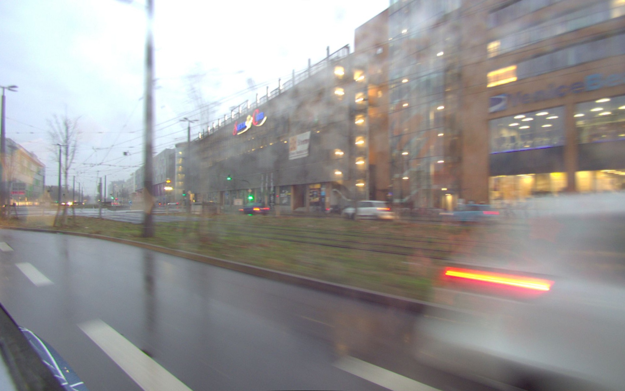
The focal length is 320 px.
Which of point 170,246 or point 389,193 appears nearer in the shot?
point 170,246

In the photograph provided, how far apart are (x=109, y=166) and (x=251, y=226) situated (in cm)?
2486

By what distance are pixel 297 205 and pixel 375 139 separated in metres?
18.8

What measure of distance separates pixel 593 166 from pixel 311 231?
27.5 metres

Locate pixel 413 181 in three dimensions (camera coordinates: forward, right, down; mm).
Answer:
(41236, 13418, -1645)

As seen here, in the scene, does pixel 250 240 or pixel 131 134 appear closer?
pixel 250 240

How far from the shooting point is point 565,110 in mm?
29858

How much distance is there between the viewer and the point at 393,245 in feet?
38.7

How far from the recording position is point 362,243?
12.3m

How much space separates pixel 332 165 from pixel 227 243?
40347mm

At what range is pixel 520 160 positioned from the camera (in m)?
33.0

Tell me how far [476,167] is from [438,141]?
5.14 m

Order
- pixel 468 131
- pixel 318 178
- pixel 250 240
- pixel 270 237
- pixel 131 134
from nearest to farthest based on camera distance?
pixel 250 240, pixel 270 237, pixel 131 134, pixel 468 131, pixel 318 178

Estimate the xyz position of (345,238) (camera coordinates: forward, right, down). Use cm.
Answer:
(1424, 168, 188)

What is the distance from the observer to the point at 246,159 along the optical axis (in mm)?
77429

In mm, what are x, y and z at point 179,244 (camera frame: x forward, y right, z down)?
(9961, -3933, 1495)

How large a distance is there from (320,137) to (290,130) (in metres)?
14.9

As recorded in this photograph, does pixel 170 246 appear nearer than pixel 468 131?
Yes

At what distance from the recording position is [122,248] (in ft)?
33.7

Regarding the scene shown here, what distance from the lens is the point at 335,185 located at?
50.6 m

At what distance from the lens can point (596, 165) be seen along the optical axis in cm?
2835

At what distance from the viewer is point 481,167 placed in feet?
118

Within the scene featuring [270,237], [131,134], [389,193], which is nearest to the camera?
[270,237]
